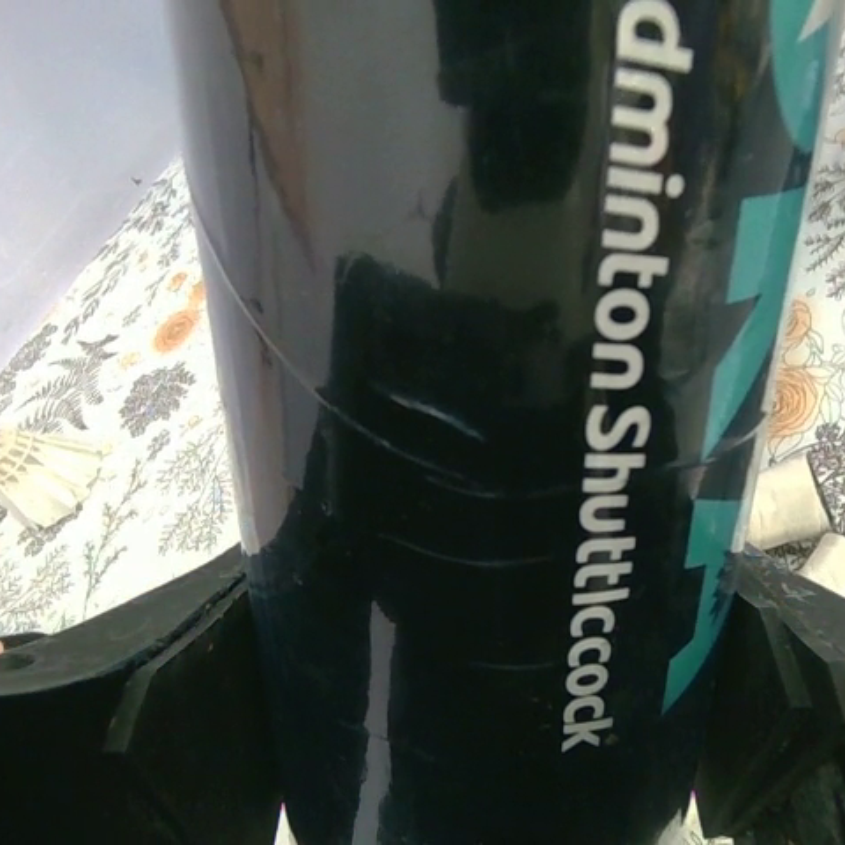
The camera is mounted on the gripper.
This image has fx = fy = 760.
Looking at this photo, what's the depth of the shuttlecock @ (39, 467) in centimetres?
45.5 centimeters

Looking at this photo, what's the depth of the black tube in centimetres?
5.7 centimeters

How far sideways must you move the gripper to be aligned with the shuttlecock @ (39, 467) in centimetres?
28.5 centimeters left

